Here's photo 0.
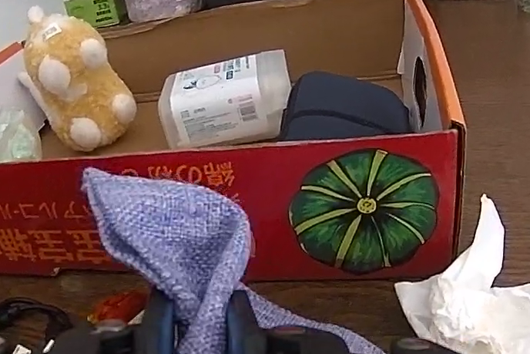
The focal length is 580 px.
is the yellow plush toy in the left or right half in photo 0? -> left
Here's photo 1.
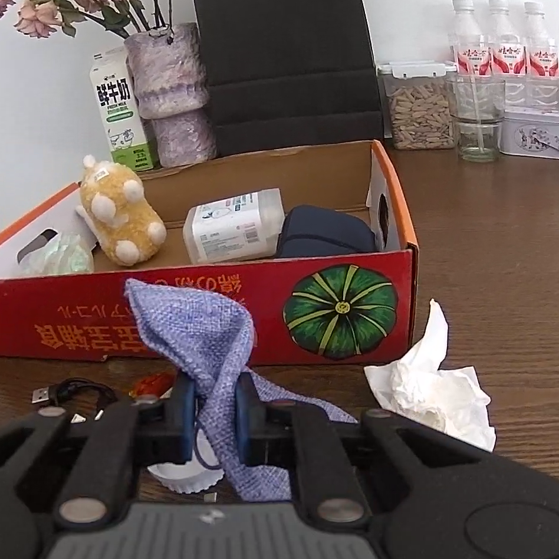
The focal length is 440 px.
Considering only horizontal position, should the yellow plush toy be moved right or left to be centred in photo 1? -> right
